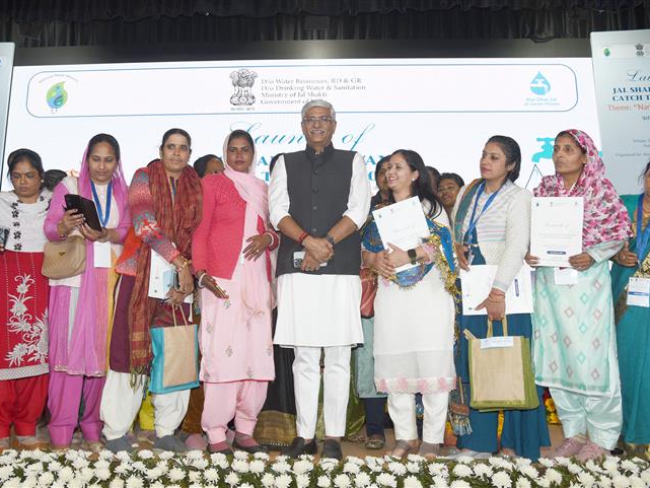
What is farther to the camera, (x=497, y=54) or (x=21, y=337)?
(x=497, y=54)

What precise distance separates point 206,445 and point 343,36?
4.25 metres

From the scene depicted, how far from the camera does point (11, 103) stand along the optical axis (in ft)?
19.6

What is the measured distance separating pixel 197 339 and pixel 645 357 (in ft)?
7.68

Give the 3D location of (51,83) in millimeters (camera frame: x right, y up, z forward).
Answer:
(-2736, 1603, 5916)

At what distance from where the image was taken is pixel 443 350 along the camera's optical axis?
9.32ft

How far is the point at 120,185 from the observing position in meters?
3.36

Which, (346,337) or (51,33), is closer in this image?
(346,337)

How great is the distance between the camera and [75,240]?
3178 millimetres

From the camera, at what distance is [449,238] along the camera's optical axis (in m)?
2.94

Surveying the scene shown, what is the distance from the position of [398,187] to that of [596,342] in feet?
4.12

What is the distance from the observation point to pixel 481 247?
9.67ft

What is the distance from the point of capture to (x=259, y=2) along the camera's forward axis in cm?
552

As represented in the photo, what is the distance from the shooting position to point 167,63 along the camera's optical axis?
5.84 meters

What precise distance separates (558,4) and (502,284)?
3.60 metres

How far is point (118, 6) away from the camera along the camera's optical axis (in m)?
5.61

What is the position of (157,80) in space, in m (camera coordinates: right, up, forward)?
(-1.65, 1.61, 5.81)

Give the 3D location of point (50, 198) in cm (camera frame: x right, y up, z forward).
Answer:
(-161, 27, 346)

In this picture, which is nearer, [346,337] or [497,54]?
[346,337]

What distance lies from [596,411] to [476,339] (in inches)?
28.0

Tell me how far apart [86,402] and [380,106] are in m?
3.73
